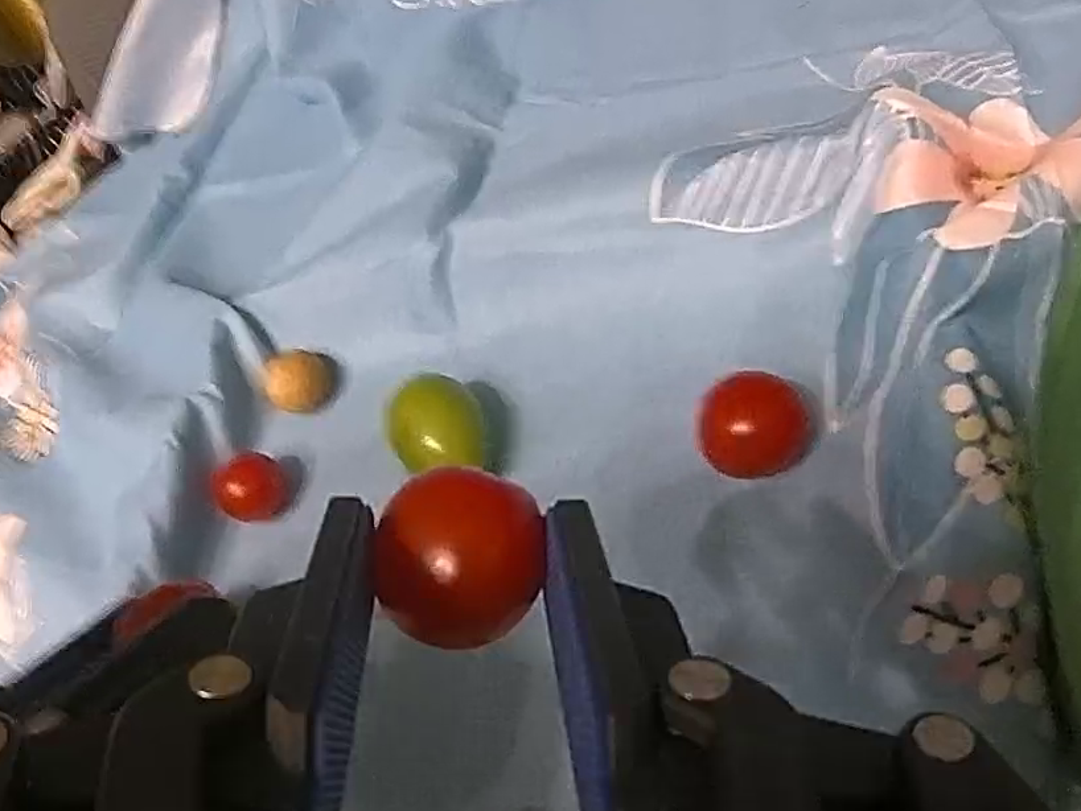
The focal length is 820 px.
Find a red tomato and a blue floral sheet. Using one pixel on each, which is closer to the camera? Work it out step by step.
Red tomato: pixel (457, 539), depth ≈ 11.9 cm
Blue floral sheet: pixel (590, 122), depth ≈ 35.9 cm
Compare the depths: 11.9 < 35.9
Closer: red tomato
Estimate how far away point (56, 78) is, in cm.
68.8
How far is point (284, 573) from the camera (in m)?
0.28
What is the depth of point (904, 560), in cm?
17.4
